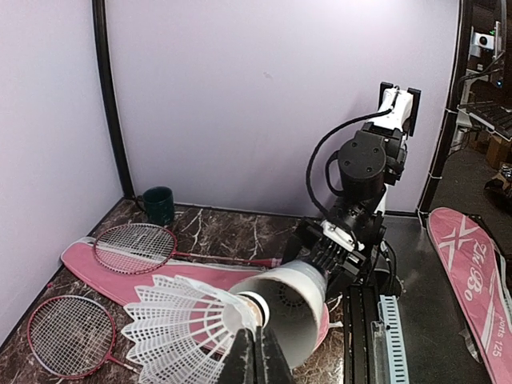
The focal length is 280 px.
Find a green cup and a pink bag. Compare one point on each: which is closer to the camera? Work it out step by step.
Green cup: pixel (157, 199), depth ≈ 79.0 cm
Pink bag: pixel (462, 244), depth ≈ 61.6 cm
Depths: 61.6 < 79.0
Closer: pink bag
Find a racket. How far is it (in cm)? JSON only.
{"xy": [72, 330], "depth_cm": 45.2}
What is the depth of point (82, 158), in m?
0.71
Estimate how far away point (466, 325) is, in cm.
42.9
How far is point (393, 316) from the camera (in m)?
0.49
